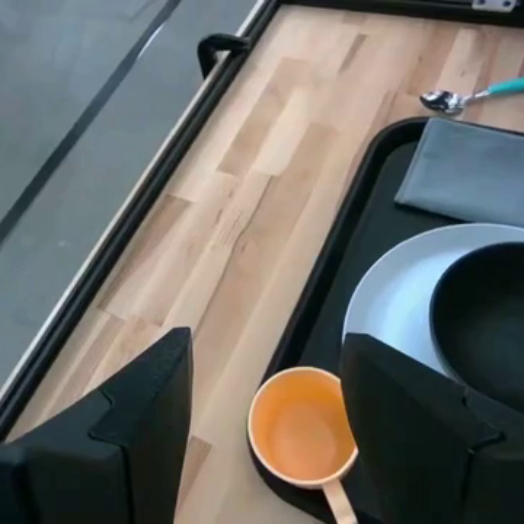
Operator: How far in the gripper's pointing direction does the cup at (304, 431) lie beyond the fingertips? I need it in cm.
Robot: 24.9 centimetres
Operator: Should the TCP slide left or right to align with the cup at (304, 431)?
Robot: right
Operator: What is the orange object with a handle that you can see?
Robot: A cup
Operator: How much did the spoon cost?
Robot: I can't tell the spoon's price from the photo.
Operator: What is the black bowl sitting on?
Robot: A white plate
